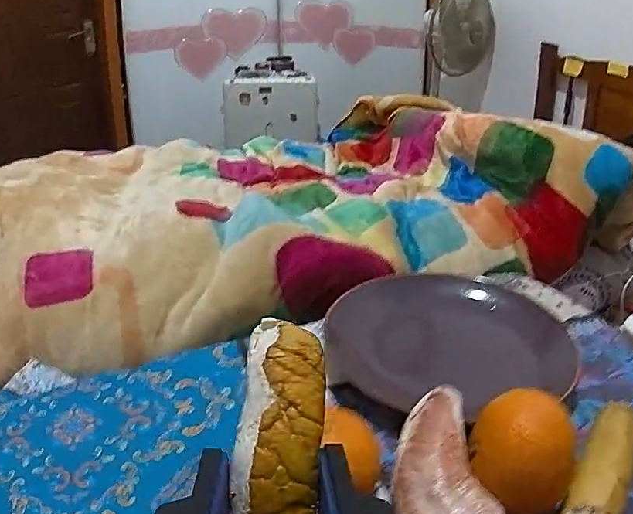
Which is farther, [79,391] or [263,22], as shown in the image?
[263,22]

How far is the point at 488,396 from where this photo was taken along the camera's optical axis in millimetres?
297

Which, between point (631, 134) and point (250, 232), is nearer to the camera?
point (250, 232)

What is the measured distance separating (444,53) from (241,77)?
799mm

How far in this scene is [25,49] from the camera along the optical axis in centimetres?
204.3

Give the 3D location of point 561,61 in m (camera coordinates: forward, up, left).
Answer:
(1.509, 0.766, -0.915)

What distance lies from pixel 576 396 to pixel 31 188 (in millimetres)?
748

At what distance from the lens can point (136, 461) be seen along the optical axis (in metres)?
0.250

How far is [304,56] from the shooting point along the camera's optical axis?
206.7 cm

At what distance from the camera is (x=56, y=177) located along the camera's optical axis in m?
0.712

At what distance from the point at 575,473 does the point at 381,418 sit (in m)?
0.126

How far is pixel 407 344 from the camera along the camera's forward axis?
349mm

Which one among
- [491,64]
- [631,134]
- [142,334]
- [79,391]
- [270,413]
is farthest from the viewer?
[491,64]

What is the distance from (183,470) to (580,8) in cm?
188.0

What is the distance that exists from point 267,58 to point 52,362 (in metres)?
1.671

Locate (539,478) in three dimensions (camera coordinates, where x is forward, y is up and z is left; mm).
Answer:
(184, -96, -106)

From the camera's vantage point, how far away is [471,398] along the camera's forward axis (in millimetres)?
294

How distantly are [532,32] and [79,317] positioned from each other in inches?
75.26

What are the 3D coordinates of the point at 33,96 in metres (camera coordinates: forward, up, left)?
(2.165, 0.949, 1.491)

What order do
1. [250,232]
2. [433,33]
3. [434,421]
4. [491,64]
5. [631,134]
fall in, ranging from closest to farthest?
[434,421], [250,232], [631,134], [433,33], [491,64]

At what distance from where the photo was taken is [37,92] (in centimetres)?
216.6

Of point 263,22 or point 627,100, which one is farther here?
point 263,22

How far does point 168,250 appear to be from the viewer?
0.568 meters
